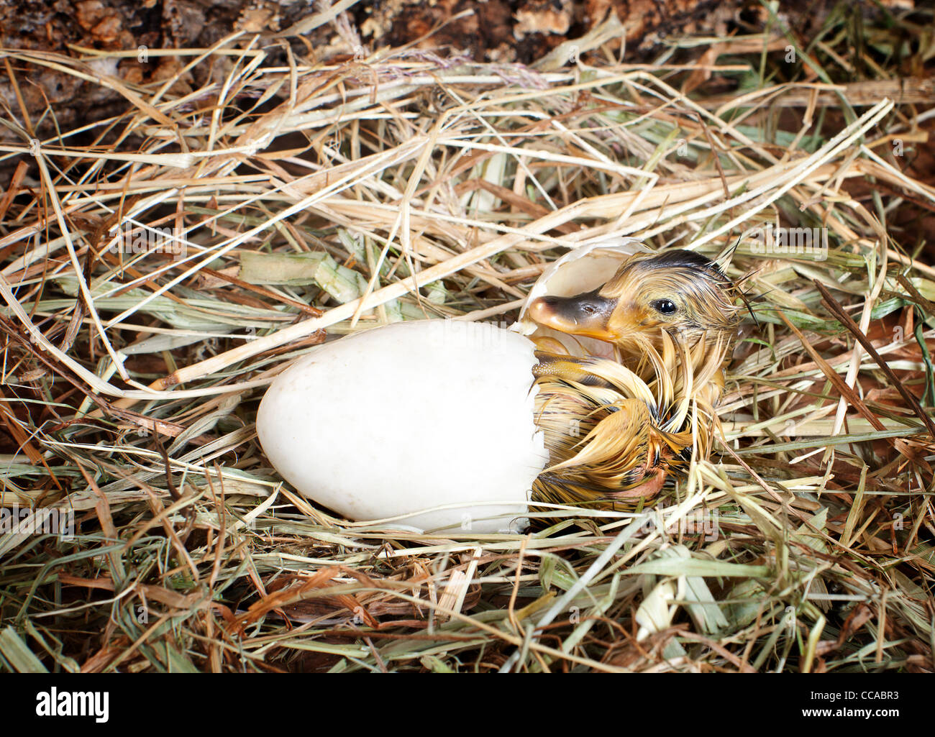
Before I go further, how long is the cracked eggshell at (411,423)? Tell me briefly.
The estimated length of the cracked eggshell at (411,423) is 5.8 centimeters.
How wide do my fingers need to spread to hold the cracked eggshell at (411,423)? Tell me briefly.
The real-world width of the cracked eggshell at (411,423) is close to 4.1 centimeters.
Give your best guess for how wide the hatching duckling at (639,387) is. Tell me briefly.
The width across the hatching duckling at (639,387) works out to 4.6 centimeters.
